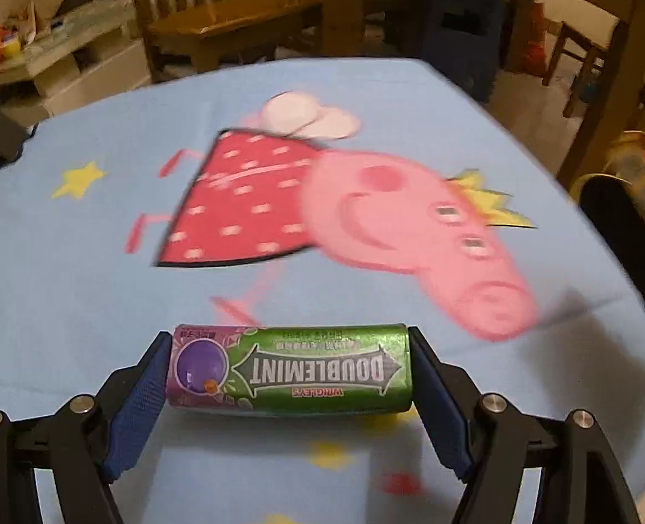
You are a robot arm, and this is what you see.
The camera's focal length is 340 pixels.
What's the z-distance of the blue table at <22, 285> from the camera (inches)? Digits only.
6
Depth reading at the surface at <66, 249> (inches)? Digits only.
7
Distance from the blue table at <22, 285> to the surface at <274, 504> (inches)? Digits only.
8
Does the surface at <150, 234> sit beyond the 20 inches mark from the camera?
No
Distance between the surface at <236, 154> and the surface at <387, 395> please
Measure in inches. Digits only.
7
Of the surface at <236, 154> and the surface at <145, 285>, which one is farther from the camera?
surface at <236, 154>
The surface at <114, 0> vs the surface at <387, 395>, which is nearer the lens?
surface at <387, 395>
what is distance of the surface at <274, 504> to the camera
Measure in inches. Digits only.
4
